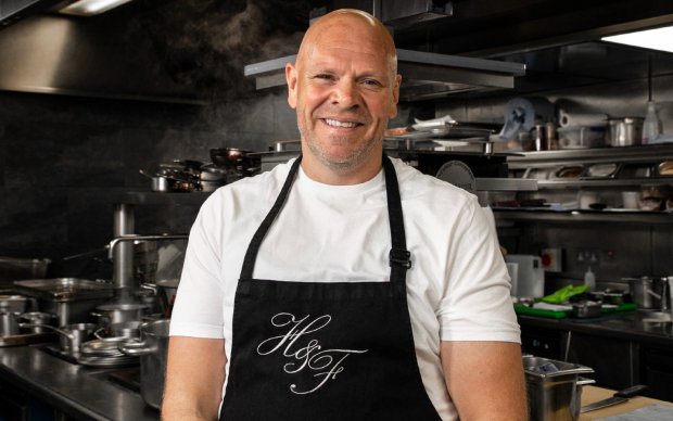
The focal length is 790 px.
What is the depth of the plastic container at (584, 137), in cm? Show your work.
Opposite edges: (558, 138), (605, 136)
Real span ≈ 37.4 cm
Apparent span = √((605 - 558)² + (138 - 136)²) = 47 px
Depth = focal length · real span / apparent span = 790 · 37.4 / 47 = 628.6 cm
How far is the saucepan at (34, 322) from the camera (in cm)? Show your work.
Opposite edges: (18, 324), (52, 322)
Real span ≈ 17.5 cm
Apparent span = √((52 - 18)² + (324 - 322)²) = 34 px
Depth = focal length · real span / apparent span = 790 · 17.5 / 34 = 406.6 cm
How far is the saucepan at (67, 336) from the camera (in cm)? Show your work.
Opposite edges: (21, 326), (95, 327)
Real span ≈ 34.1 cm
Apparent span = √((95 - 21)² + (327 - 326)²) = 74 px
Depth = focal length · real span / apparent span = 790 · 34.1 / 74 = 364.0 cm
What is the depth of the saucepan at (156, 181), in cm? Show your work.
Opposite edges: (139, 172), (168, 178)
Real span ≈ 15.8 cm
Apparent span = √((168 - 139)² + (178 - 172)²) = 30 px
Depth = focal length · real span / apparent span = 790 · 15.8 / 30 = 416.1 cm
